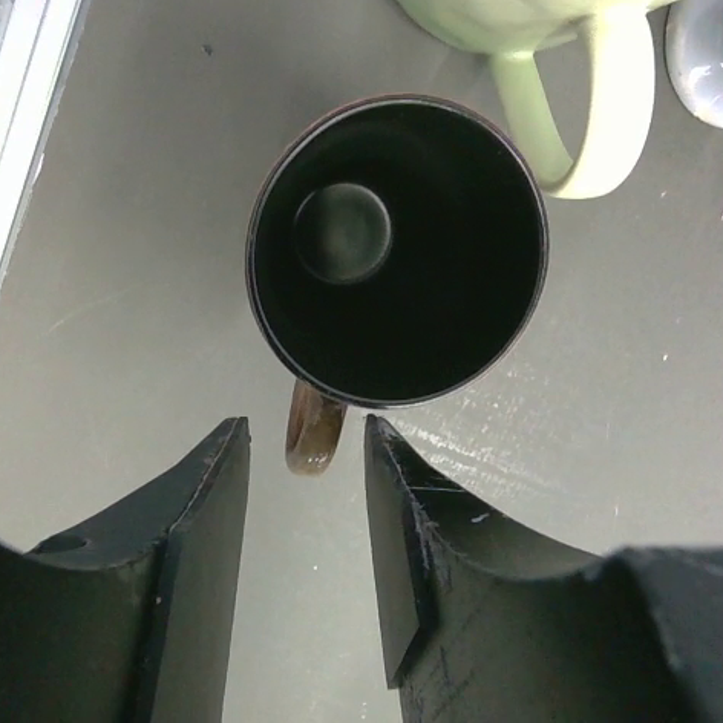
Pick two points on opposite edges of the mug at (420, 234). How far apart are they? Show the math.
Physical span ≈ 6.5 cm
Opposite edges: (262, 331), (527, 169)
Span in the image = √((527 − 262)² + (331 − 169)²) = 311 px
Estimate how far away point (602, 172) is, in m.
0.14
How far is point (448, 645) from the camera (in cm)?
6.4
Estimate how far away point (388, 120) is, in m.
0.13
